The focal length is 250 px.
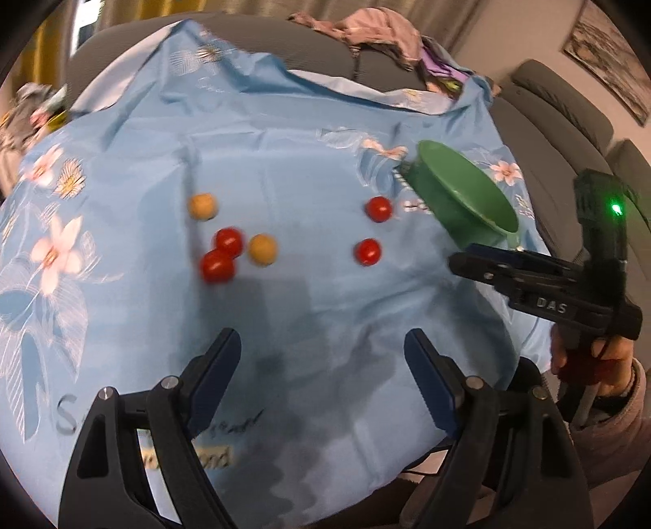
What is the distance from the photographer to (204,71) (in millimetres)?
368

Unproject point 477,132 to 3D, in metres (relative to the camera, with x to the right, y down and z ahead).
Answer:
(0.528, -0.471, 0.666)

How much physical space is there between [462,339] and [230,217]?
271 millimetres

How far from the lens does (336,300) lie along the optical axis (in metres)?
0.215

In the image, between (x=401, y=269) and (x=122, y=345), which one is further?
(x=401, y=269)

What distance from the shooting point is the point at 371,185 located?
341 millimetres

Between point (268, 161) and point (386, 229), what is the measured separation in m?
0.176

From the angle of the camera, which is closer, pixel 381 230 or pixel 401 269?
pixel 401 269

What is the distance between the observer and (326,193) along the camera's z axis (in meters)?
0.300

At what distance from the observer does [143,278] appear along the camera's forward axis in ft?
0.537

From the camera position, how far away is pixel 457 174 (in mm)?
401

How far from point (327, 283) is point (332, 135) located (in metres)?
0.248

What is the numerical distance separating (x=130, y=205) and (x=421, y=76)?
0.878 metres

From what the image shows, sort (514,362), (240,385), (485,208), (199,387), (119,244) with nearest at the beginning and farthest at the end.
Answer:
(199,387), (240,385), (119,244), (514,362), (485,208)

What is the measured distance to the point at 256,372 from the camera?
0.441ft

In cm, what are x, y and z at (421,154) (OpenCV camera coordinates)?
(12.7, -15.1, 29.5)

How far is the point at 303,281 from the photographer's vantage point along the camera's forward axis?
0.217 m
